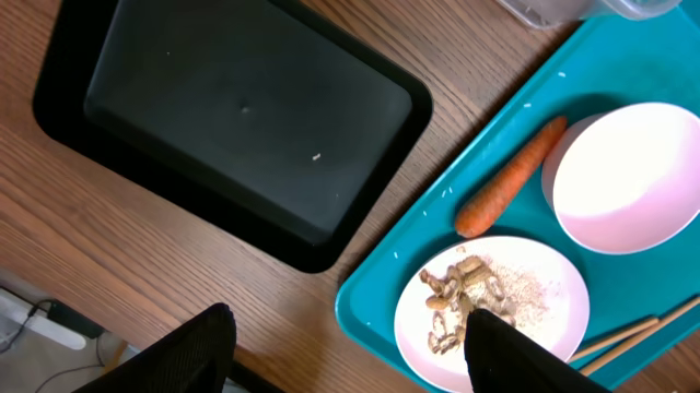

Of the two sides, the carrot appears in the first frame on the right.
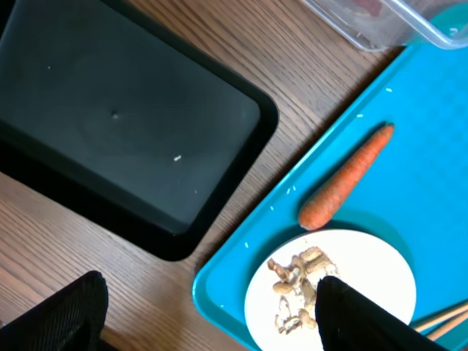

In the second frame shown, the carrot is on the right.
